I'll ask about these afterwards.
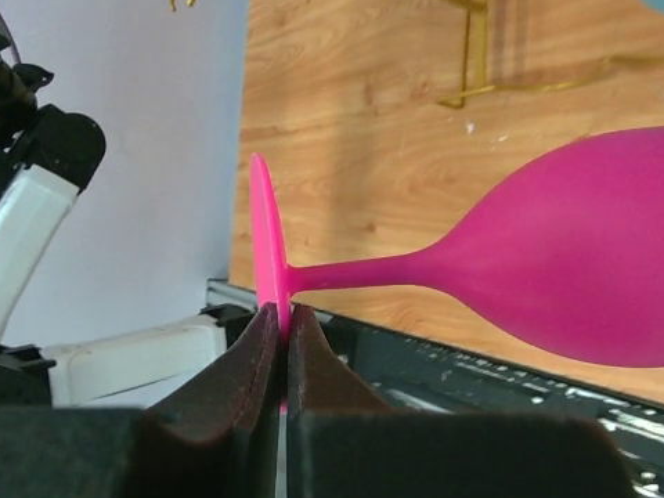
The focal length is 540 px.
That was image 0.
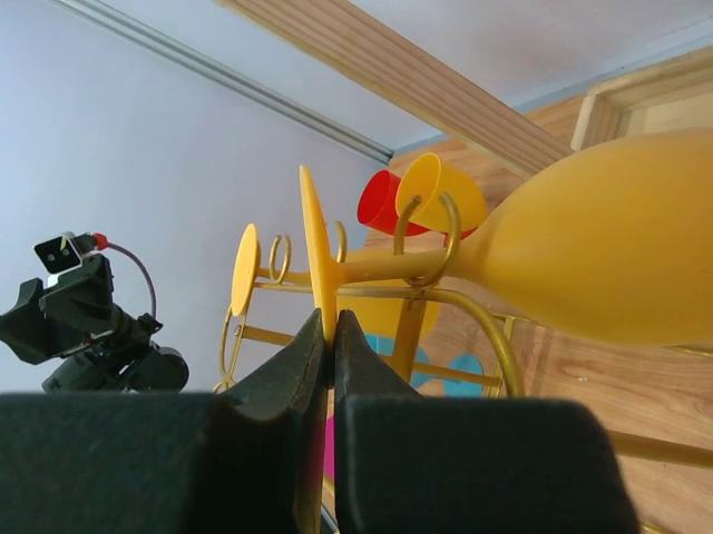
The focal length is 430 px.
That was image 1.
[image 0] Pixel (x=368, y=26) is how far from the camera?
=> 67.9 cm
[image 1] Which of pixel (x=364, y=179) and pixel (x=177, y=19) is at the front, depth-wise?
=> pixel (x=177, y=19)
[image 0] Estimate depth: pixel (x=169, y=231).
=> 93.5 cm
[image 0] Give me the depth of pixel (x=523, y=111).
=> 51.0 cm
